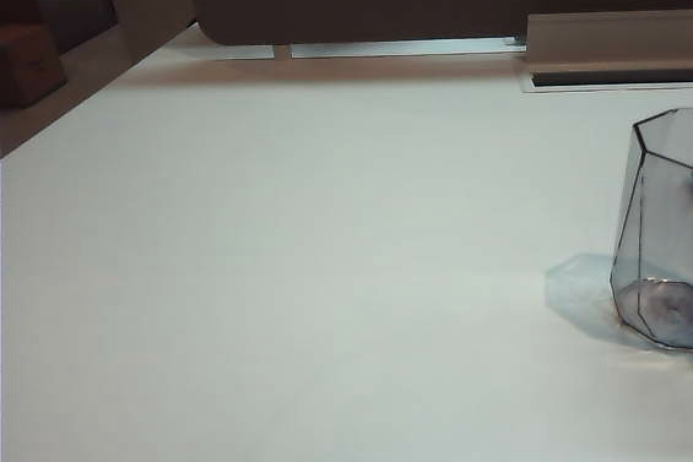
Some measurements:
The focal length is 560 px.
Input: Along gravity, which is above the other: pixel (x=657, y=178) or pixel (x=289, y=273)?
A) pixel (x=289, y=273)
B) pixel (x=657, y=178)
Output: B
